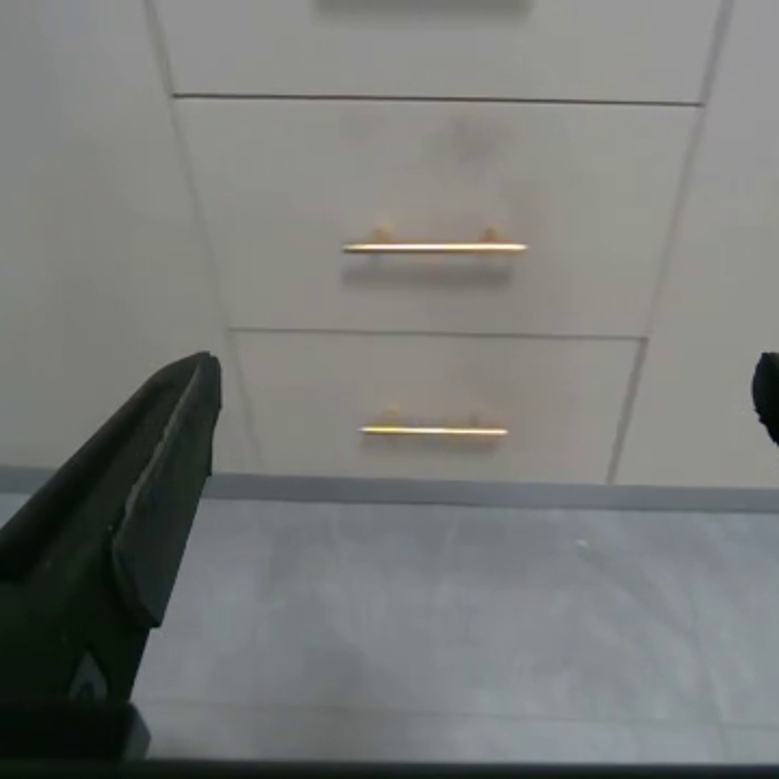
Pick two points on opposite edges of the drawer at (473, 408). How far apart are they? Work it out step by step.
Real size ≈ 40.5 cm
Endpoints: (252, 402), (620, 412)
Size in the image = √((620 - 252)² + (412 - 402)²) = 368 px
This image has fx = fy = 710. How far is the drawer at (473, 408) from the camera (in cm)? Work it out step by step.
Distance = focal length · real size / size in the image = 710 · 40.5 / 368 = 78.1 cm
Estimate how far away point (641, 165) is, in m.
0.582
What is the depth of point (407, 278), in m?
0.664
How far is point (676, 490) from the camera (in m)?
0.888
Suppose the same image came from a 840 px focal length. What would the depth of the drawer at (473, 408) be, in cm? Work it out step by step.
Distance = focal length · real size / size in the image = 840 · 40.5 / 368 = 92.4 cm
